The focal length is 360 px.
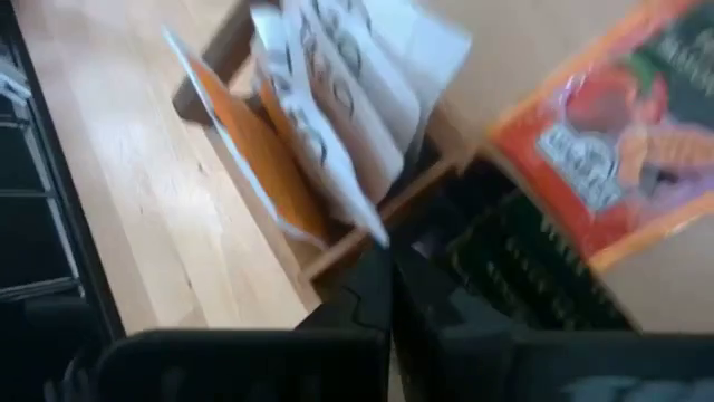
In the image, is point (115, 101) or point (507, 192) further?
point (115, 101)

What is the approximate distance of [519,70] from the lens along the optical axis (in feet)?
0.446

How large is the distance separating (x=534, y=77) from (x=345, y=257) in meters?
0.097

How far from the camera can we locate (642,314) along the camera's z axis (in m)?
0.119

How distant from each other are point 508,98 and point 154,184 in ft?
0.753

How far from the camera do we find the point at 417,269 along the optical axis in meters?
0.081

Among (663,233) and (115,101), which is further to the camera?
(115,101)

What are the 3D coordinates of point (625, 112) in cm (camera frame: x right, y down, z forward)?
(9.1, -2.9, 11.9)

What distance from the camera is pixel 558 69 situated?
129mm

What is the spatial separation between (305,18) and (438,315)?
0.257 feet

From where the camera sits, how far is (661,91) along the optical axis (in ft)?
0.375

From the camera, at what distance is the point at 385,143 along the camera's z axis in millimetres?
92

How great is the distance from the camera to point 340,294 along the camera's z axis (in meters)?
0.070

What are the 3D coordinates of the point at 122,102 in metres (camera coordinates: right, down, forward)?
(-0.173, -0.073, 0.268)

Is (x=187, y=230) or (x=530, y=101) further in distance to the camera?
(x=187, y=230)

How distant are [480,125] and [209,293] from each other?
0.185 m

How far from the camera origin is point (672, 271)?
4.52 inches
